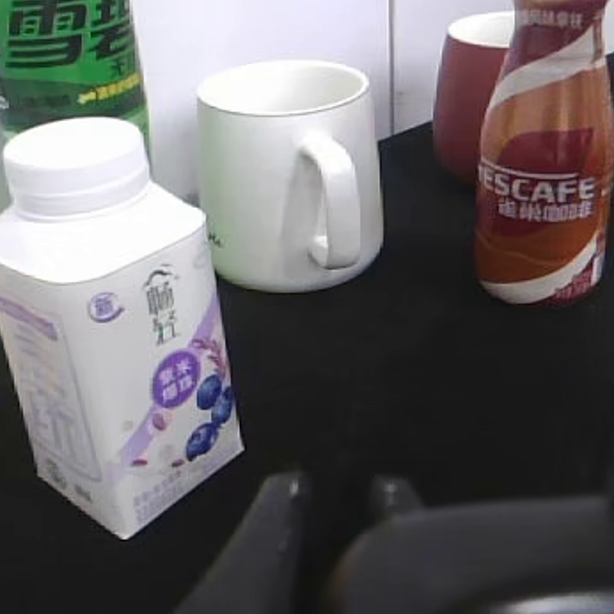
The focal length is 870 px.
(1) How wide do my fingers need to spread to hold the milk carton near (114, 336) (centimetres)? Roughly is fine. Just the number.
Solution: 7
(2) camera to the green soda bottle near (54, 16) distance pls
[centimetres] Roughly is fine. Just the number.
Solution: 32
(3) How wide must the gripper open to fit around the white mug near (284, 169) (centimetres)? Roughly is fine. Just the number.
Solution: 9
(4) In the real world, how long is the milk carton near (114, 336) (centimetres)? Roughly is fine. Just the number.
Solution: 13
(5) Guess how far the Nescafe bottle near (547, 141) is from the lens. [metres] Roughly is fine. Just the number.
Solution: 0.36
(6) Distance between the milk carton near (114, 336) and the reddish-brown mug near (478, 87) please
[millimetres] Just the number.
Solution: 301
